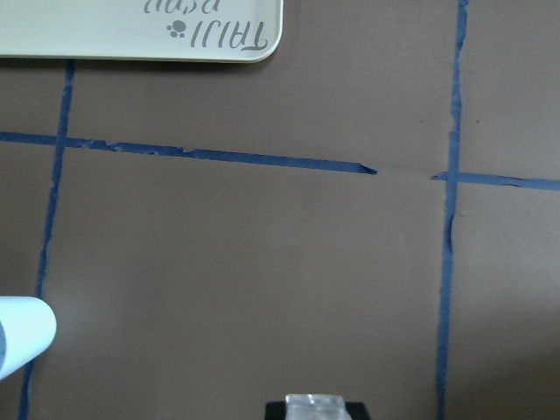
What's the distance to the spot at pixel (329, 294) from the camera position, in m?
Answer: 0.391 m
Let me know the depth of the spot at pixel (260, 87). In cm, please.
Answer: 41.1 cm
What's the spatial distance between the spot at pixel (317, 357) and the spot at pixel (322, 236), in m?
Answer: 0.115 m
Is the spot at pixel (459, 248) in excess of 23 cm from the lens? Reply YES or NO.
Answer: YES
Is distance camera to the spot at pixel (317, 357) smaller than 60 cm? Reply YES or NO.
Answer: YES
